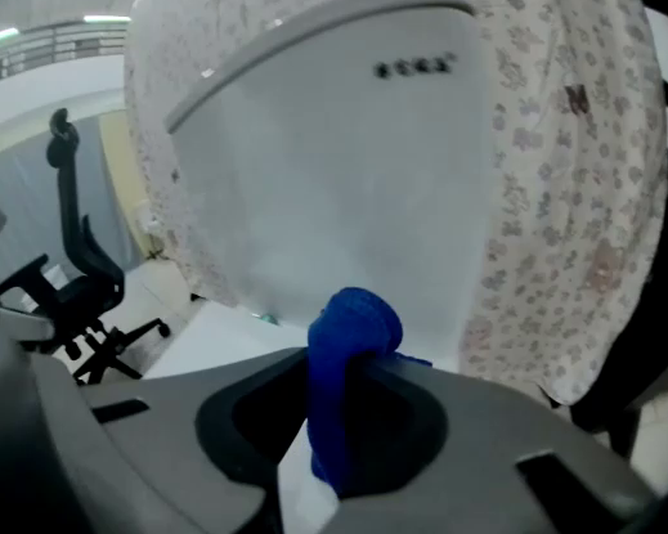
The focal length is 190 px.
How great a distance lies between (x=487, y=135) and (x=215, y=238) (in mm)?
314

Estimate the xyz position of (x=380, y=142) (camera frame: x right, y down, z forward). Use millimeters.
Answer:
(31, -81, 111)

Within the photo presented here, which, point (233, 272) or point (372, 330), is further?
point (233, 272)

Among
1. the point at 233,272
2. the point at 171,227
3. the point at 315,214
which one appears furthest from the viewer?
the point at 171,227

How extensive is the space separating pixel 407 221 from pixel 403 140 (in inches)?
2.22

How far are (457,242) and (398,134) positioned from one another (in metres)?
0.086

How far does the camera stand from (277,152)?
14.0 centimetres

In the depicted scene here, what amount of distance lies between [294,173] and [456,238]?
13.6 centimetres

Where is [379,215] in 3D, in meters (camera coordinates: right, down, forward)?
(0.034, -0.039, 0.142)

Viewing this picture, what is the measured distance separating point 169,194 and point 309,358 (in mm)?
1067

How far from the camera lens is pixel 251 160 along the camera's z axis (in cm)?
15.3

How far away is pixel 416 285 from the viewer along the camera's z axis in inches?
6.48

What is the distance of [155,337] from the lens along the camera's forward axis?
777 mm

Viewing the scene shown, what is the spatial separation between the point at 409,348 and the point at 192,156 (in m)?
0.342

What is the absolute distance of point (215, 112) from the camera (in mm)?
133

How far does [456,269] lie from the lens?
5.60 inches

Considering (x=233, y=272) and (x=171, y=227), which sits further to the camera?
(x=171, y=227)

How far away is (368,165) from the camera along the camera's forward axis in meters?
0.123

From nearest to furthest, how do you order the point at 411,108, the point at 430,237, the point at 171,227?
the point at 411,108, the point at 430,237, the point at 171,227

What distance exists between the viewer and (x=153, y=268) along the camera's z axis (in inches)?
60.69

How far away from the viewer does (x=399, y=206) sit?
0.132 meters

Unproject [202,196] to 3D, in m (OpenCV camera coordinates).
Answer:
(-0.169, -0.090, 0.211)

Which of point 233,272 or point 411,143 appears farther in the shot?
point 233,272
